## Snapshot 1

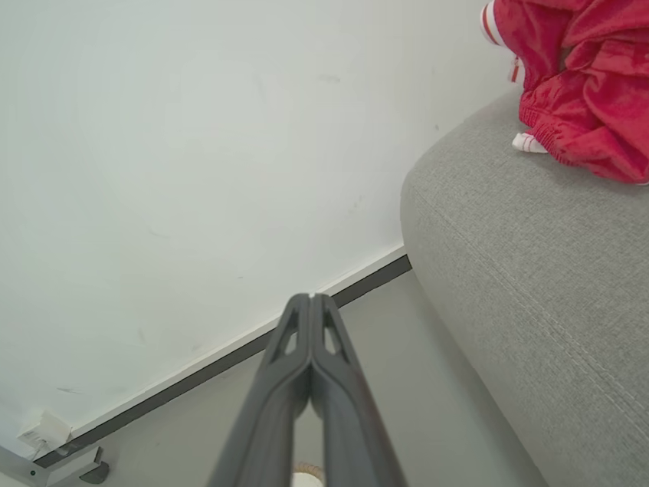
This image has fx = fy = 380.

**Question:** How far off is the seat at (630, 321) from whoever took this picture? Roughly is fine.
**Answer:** Around 197 millimeters.

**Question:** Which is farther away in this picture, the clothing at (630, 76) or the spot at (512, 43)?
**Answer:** The spot at (512, 43).

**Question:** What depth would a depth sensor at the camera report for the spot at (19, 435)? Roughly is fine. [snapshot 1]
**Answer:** Around 857 millimeters.

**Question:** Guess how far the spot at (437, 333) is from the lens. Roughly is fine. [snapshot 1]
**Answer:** Around 673 millimeters.

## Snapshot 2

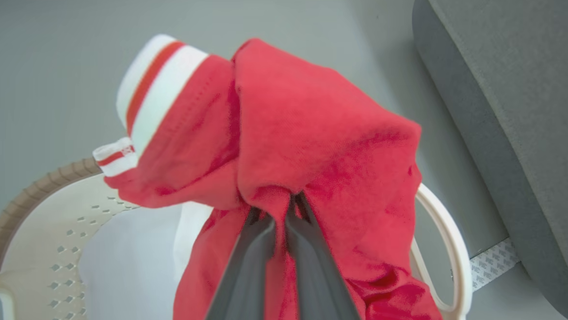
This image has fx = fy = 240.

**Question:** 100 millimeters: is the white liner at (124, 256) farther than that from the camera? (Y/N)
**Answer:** Y.

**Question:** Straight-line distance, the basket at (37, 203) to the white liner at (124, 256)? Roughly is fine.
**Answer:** Around 93 millimeters.

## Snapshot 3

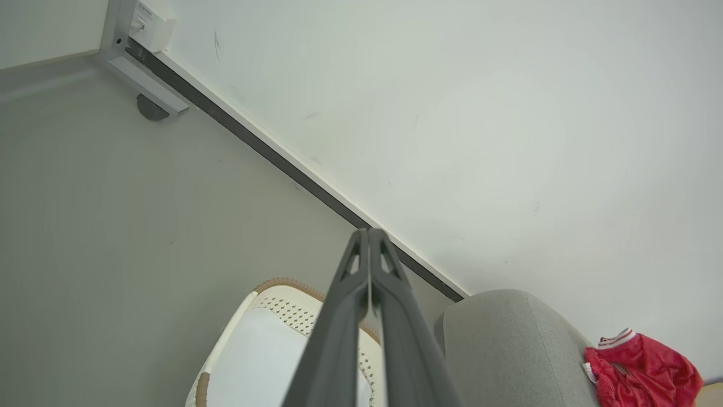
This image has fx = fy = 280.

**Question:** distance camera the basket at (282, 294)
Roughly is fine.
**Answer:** Around 453 millimeters.

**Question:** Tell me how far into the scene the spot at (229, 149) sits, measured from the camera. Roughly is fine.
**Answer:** Around 714 millimeters.

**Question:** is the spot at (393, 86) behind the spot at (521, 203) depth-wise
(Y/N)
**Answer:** N.

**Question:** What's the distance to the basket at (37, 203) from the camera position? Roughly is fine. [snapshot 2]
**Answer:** Around 137 millimeters.

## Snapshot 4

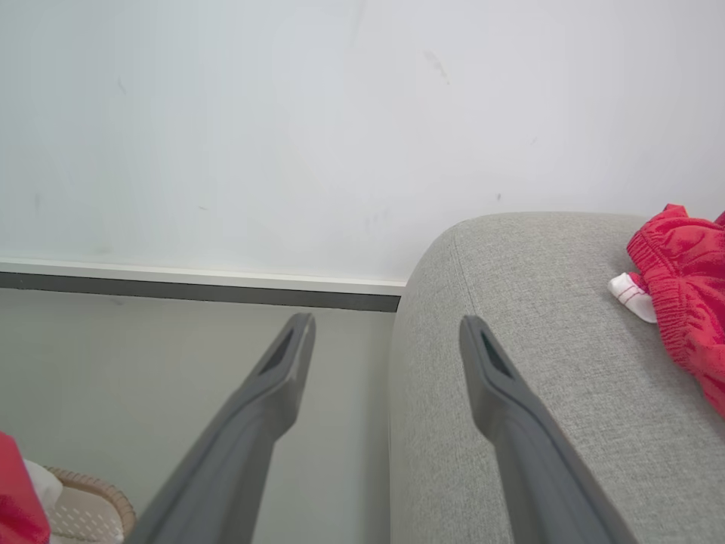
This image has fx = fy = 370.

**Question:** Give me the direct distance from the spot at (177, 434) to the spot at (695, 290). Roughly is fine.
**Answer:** Around 582 millimeters.

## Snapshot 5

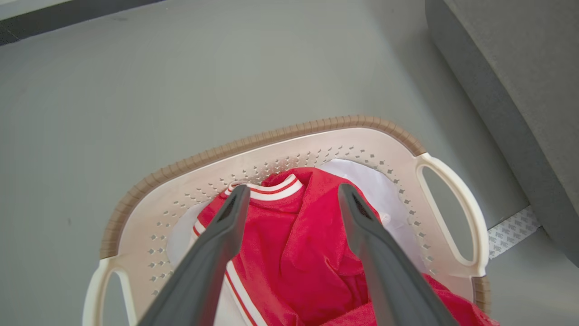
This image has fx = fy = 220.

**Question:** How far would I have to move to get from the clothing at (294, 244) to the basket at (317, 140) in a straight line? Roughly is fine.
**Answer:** Around 110 millimeters.

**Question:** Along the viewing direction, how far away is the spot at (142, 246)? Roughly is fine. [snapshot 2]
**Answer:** Around 214 millimeters.

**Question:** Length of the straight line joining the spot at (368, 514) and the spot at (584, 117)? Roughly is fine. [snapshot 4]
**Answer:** Around 606 millimeters.

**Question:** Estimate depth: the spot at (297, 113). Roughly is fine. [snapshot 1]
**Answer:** Around 661 millimeters.

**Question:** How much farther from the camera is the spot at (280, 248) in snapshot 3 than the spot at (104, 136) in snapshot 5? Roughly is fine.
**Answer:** 314 millimeters.

